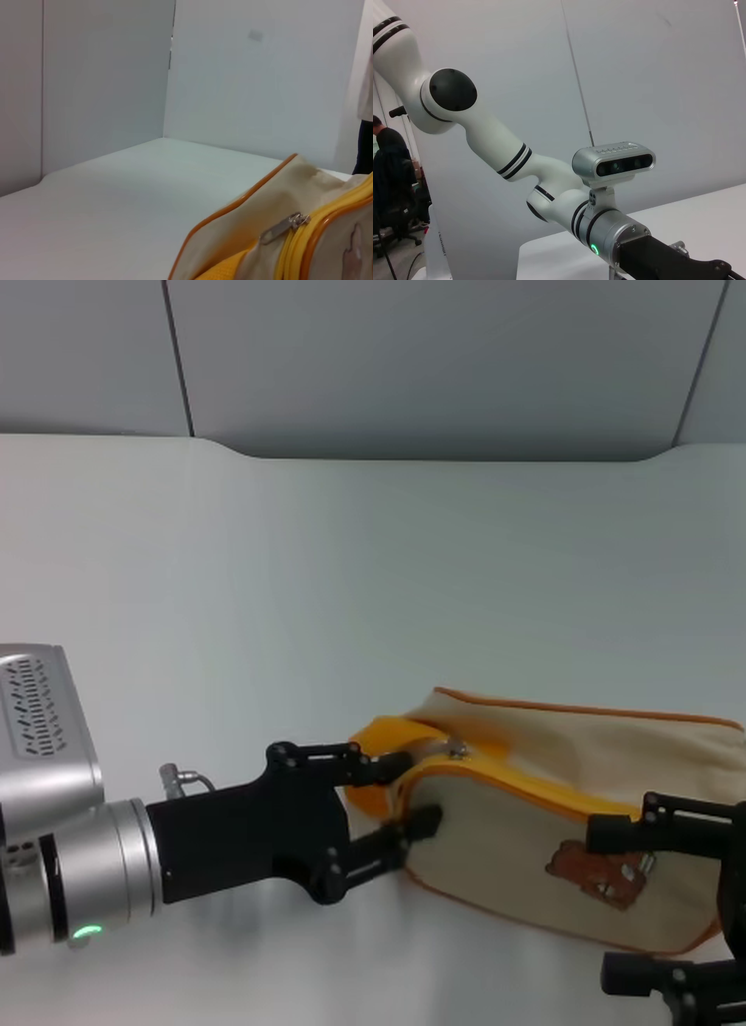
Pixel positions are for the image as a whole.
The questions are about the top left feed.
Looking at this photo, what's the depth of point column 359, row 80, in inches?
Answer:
The camera is 28.6 inches from point column 359, row 80.
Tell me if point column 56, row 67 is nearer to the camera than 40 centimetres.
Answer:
No.
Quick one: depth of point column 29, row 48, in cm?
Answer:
48.7 centimetres.
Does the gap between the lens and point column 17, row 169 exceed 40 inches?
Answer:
No.
